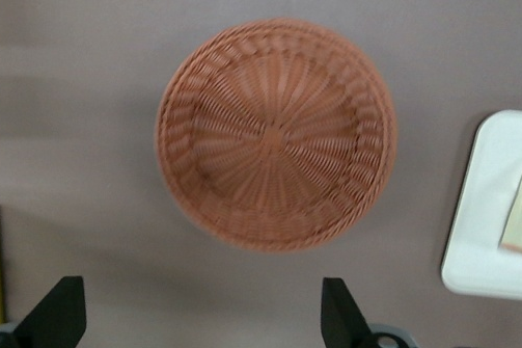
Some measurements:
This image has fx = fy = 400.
Relative to my gripper, is the round reddish-brown wicker basket at [275, 134] on the left or the right?
A: left
B: right
B
How far must the jaws travel forward to reach the level of the round reddish-brown wicker basket at [275, 134]?
A: 9 in
B: 5 in
C: 15 in
C
